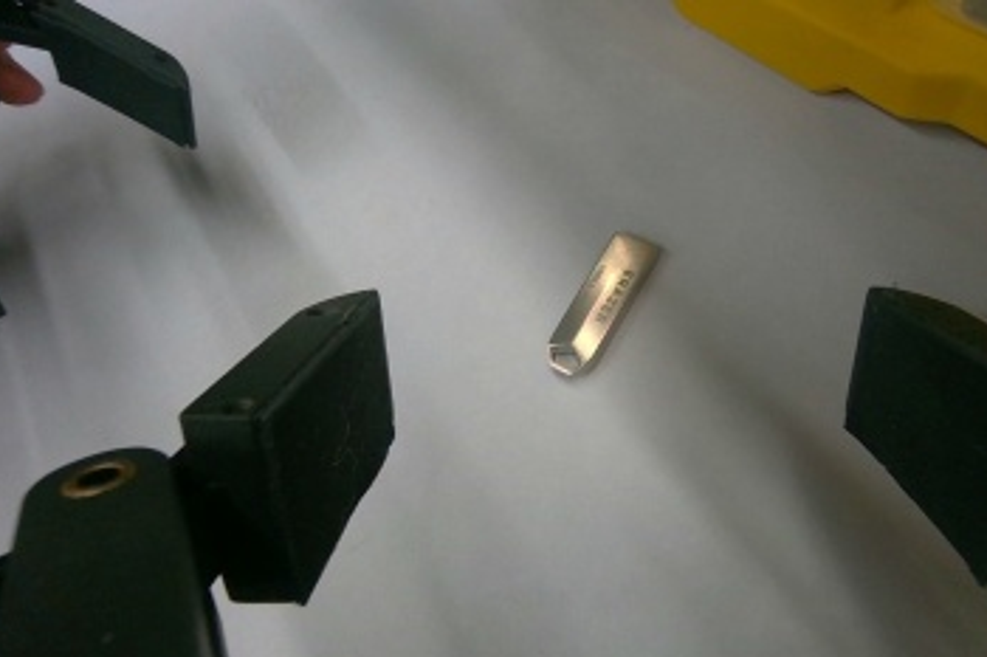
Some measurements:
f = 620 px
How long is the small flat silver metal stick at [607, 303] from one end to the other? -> Around 4 cm.
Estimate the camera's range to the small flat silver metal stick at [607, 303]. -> Around 15 cm.
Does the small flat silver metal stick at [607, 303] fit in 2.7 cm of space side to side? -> Yes.
